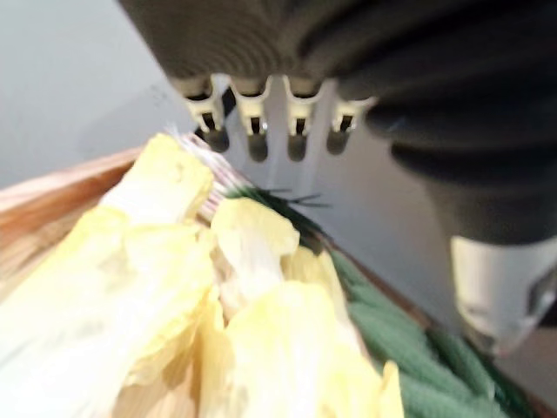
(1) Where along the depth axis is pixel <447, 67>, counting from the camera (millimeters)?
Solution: Depth: 47 mm.
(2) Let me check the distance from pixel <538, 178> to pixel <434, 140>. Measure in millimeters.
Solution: Around 23 mm.
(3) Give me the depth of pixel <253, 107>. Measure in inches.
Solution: 6.3 in, roughly.
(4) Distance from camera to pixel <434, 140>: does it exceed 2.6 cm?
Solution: Yes.
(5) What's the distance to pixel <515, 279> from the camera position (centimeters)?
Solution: Maybe 10.8 cm.
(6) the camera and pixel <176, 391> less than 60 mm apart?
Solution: No.
